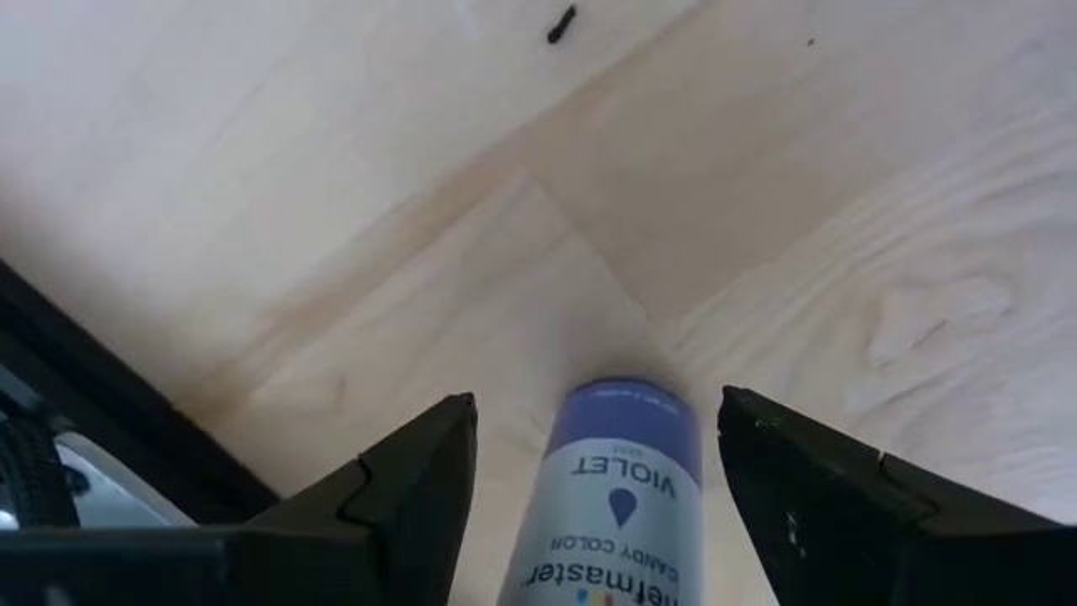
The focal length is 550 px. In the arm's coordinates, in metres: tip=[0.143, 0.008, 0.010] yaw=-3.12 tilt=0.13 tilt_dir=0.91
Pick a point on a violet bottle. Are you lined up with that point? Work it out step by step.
Violet bottle: at (615, 507)
Where the gripper would land: (594, 347)
Gap right in the image ≈ 0.005 m
Gap up in the image ≈ -0.009 m
Image right, in the arm's axes = (cos(yaw), sin(yaw)) = (cos(-3.12), sin(-3.12)) = (-1.000, -0.022)
Image up, in the arm's axes = (-sin(yaw), cos(yaw)) = (0.022, -1.000)
Move = gap right × image right + gap up × image up = 0.005 × (-1.000, -0.022) + (-0.009) × (0.022, -1.000) = (-0.005, 0.009) m
New position = tip + move = (0.143, 0.008) + (-0.005, 0.009) = (0.138, 0.017) m
Length of the move = √((-0.005)² + 0.009²) = 0.010 m
Lined up (within 0.02 m)? 0.010 < 0.02, so yes
